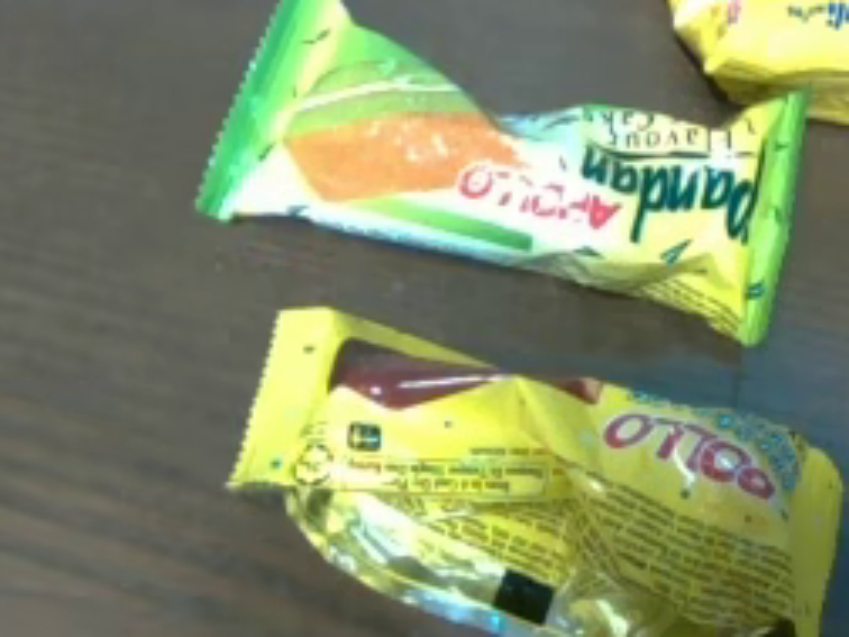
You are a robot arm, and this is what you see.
In reality, the crinkled yellow snack packet at pixel (601, 520) is 0.05 metres wide.
In real life, the crinkled yellow snack packet at pixel (601, 520) is about 0.10 metres long.
Between the crinkled yellow snack packet at pixel (601, 520) and the green-and-orange packet at pixel (624, 200), the object deeper in the scene is the green-and-orange packet.
